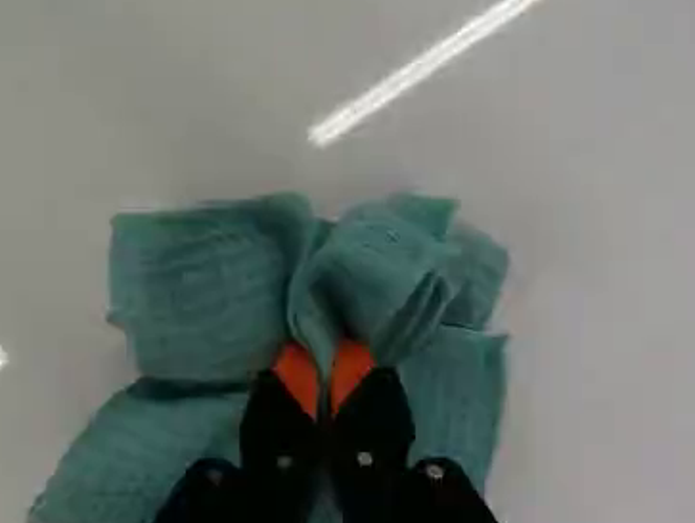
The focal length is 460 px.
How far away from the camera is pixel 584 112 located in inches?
9.82

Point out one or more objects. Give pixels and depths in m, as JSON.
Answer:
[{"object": "green towel", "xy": [366, 272], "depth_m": 0.156}]

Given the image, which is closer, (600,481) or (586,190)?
(600,481)

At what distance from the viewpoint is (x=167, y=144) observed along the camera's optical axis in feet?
0.79

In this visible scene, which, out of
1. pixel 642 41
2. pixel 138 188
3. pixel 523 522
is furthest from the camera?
pixel 642 41

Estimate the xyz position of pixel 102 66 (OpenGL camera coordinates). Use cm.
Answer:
(-13.4, 10.7, -24.7)

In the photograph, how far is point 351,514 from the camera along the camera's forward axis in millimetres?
111

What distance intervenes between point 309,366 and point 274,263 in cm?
4.3

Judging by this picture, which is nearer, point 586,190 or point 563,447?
point 563,447

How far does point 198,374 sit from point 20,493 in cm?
12.7

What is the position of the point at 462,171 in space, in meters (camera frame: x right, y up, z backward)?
(0.059, 0.046, -0.241)

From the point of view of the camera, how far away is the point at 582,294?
0.757ft

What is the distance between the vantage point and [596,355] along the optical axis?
8.86 inches

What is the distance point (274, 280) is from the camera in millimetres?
166

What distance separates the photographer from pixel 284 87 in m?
0.25

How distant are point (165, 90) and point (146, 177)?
0.05 m

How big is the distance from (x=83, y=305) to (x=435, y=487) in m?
0.19

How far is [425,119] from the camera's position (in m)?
0.25
